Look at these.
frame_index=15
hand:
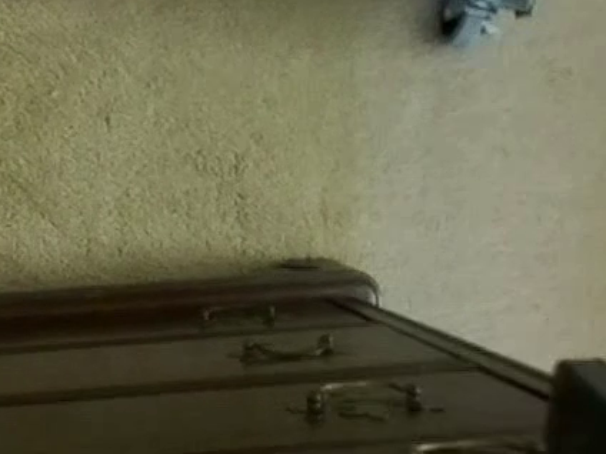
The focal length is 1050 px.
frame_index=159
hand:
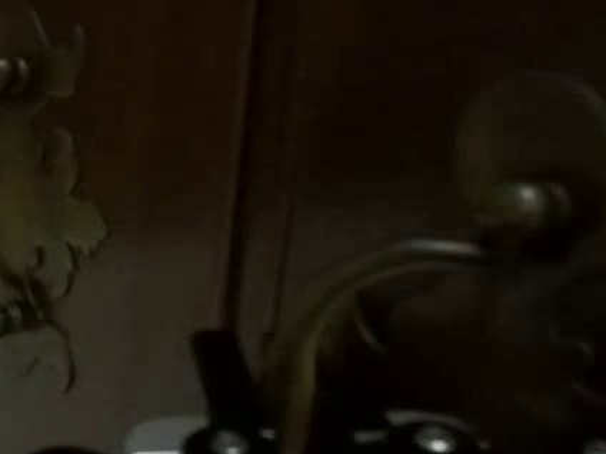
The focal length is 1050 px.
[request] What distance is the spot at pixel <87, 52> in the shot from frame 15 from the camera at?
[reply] approximately 113.9 centimeters
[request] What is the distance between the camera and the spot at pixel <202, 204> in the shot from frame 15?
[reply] approximately 119.0 centimeters
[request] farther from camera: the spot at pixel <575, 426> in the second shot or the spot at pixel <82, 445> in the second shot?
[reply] the spot at pixel <82, 445> in the second shot
